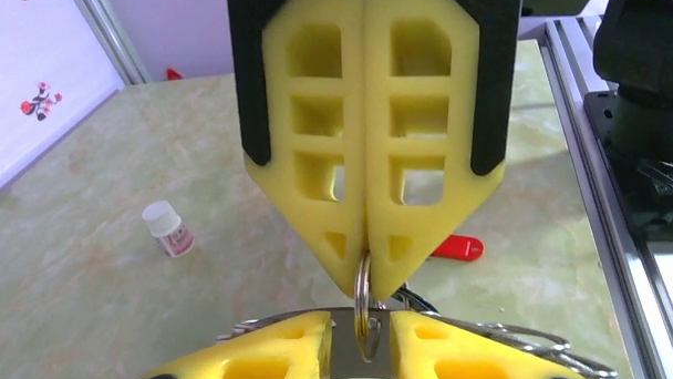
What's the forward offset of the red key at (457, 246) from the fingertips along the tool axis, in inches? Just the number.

8.0

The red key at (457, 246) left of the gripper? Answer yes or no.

no

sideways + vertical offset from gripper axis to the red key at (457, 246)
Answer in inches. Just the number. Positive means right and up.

(3.0, -5.9)

